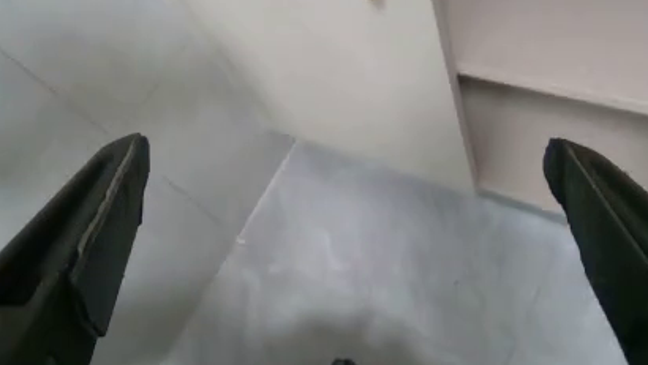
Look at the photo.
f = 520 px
The surface at column 590, row 338 sits 78.4 cm from the camera.
The distance from the camera to the surface at column 487, row 294 is 86.4 cm.
Looking through the camera, the surface at column 304, row 207 is about 105.8 cm away.
The real-world distance between the surface at column 150, row 105 and the surface at column 487, row 294 is approximately 61.2 cm.
